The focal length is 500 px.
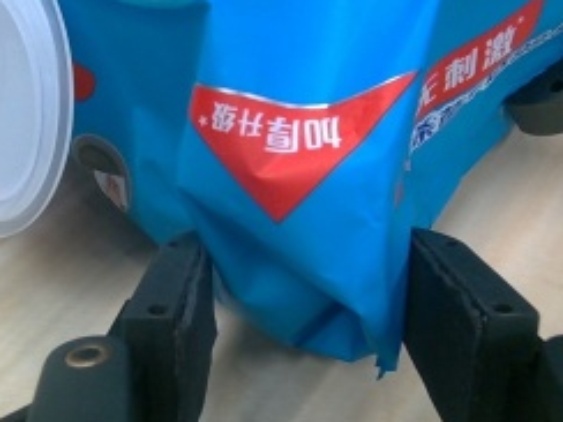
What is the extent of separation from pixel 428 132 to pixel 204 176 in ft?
0.14

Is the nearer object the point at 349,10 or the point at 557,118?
the point at 349,10

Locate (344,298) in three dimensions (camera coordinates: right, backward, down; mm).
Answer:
(10, -79, 14)

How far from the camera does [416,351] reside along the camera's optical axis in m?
0.09

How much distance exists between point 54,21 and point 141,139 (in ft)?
0.09

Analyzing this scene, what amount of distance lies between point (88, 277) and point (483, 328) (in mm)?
103

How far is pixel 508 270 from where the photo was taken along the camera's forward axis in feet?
0.47

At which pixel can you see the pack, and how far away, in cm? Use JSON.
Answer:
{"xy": [314, 134], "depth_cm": 7.3}

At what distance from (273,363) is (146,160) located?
0.202 feet

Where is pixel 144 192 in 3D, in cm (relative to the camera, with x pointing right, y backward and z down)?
(-2.7, -9.7, -0.4)

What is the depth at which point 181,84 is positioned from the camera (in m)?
0.08

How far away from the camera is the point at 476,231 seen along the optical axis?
0.15 meters

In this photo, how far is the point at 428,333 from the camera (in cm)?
8.4

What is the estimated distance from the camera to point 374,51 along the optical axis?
0.236ft

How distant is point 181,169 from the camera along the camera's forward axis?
0.08m

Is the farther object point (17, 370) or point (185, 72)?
point (17, 370)

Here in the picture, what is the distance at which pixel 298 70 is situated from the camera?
0.07 m

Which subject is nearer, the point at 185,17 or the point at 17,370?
the point at 185,17
